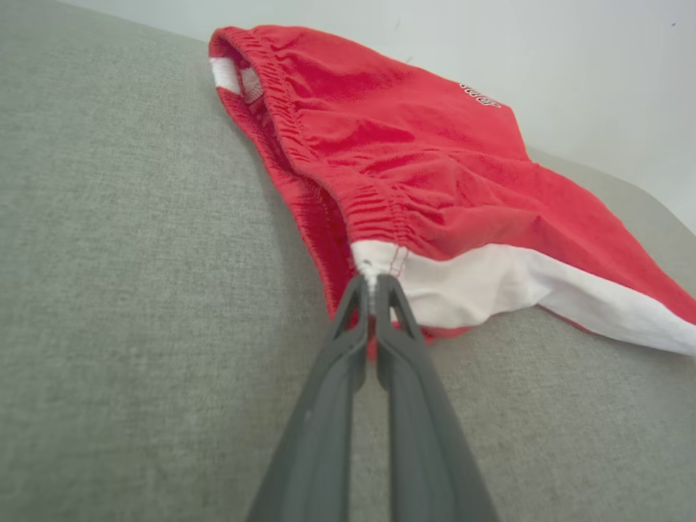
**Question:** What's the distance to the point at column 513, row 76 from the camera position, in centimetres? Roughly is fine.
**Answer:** 49

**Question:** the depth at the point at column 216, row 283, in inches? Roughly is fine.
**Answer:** 5

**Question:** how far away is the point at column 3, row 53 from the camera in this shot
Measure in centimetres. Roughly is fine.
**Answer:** 17

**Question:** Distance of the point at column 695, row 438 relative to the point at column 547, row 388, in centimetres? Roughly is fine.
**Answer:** 12

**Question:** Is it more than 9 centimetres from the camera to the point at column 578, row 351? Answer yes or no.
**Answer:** yes

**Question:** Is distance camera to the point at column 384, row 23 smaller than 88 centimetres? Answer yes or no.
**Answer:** yes

